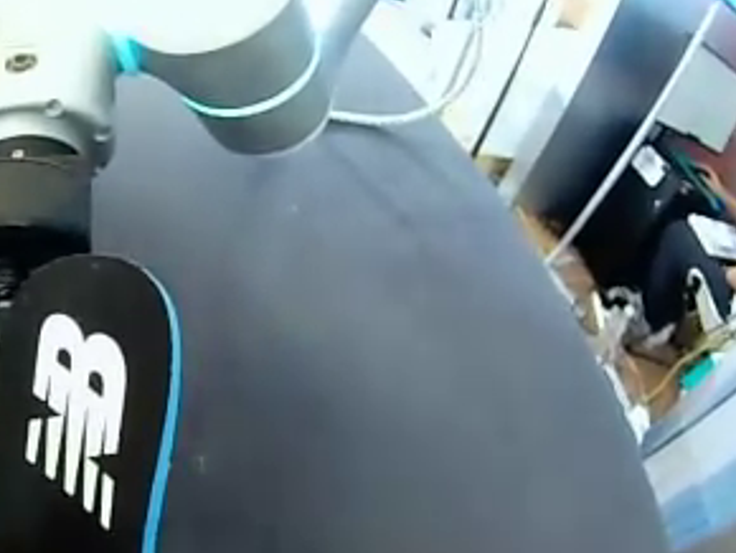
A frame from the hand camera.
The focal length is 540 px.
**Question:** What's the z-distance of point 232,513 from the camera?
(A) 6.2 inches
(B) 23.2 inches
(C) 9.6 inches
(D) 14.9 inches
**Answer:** (C)

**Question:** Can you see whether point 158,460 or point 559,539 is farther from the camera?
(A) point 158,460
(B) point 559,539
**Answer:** (B)

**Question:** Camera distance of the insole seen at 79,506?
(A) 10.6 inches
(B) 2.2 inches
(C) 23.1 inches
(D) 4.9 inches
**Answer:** (D)

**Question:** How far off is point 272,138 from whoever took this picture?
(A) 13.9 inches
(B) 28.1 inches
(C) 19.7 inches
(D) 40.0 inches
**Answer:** (A)

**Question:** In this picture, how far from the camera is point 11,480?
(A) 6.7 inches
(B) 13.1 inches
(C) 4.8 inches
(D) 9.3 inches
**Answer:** (C)

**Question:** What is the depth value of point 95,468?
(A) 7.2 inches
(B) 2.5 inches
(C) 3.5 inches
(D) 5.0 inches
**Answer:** (D)

